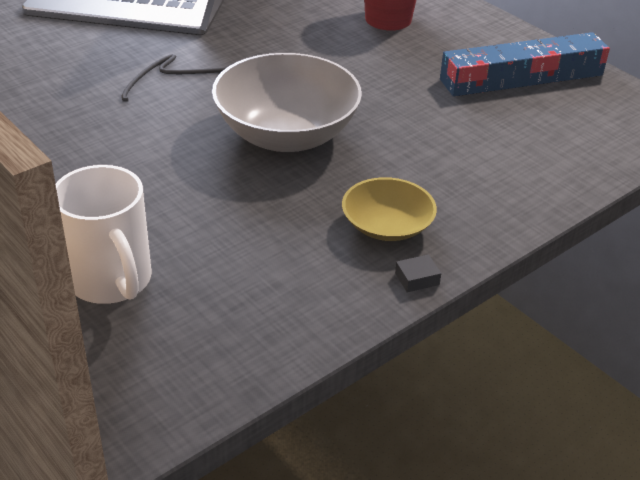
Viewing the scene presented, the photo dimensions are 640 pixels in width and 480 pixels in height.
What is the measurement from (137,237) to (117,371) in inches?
4.41

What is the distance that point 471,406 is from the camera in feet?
5.61

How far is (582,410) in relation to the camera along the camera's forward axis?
171.1 cm

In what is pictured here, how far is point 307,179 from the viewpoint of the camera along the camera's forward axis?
971 mm

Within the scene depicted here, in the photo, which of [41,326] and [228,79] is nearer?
[41,326]

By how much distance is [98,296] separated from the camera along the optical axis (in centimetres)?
82.2

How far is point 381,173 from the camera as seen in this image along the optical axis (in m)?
0.98

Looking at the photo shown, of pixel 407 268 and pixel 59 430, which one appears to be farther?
pixel 407 268

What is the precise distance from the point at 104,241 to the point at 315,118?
13.34 inches

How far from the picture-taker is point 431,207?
2.983ft

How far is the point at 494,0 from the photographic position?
162.9 cm

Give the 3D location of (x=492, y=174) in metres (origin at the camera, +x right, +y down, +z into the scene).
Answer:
(0.175, -0.066, 0.988)

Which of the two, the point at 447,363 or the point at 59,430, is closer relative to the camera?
the point at 59,430

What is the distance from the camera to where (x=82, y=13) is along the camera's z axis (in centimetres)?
119.6

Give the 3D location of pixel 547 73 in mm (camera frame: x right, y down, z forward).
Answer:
(261, -191, 1118)

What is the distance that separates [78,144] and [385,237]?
13.66 inches

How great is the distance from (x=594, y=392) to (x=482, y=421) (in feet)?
0.73
